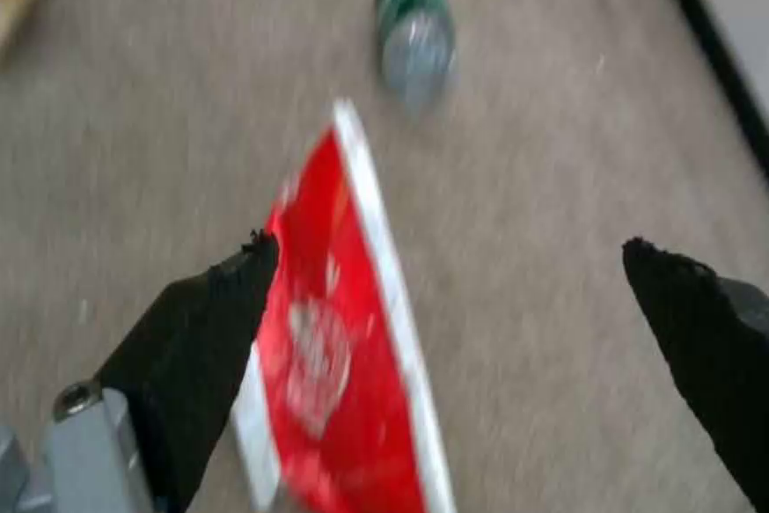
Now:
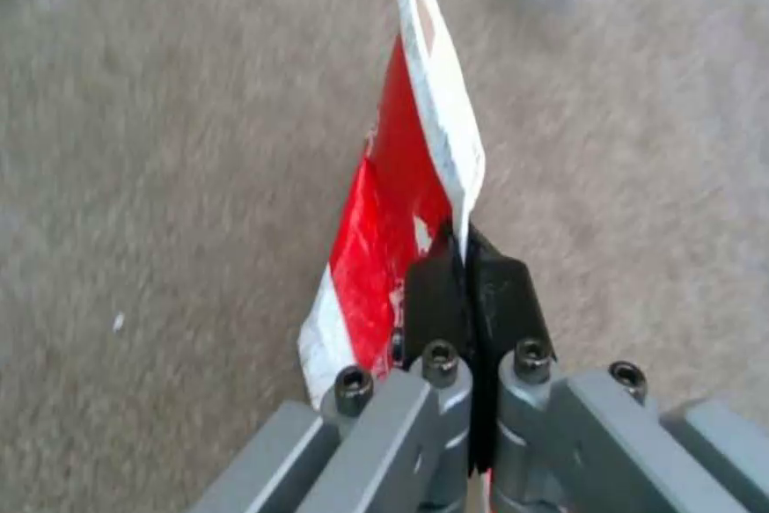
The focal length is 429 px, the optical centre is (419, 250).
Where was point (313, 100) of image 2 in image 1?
[239, 170]
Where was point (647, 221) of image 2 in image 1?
[497, 275]
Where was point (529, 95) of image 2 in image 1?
[408, 178]
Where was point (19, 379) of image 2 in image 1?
[7, 342]
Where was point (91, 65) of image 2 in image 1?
[74, 134]
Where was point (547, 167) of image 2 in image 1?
[419, 231]
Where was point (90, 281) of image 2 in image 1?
[63, 280]
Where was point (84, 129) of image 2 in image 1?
[66, 177]
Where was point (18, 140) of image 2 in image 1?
[18, 181]
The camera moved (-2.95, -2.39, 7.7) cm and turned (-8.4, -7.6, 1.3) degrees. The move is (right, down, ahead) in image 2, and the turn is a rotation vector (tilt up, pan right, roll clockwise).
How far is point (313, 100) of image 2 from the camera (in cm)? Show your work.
Same point in image 1: (239, 170)
Lens distortion: small, but non-square pixels can throw off triangulation
Estimated depth ≈ 18.6 cm
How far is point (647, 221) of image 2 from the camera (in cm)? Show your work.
Same point in image 1: (497, 275)
Lens distortion: small
Without the rotation = (497, 275) rotated by (8.4, 7.6, -1.3) degrees = (558, 209)
Parallax in x = 558 - 647 = -89 px
Pixels from centre = 558 - 419 = 139 px
Depth = (focal length · move right - pixels from centre · move ahead) / parallax = (429 · (-2.95) - 139 · 7.7) / (-89) = (-1265.55 - 1070.3) / (-89) = -2335.85 / (-89) = 26.2 cm
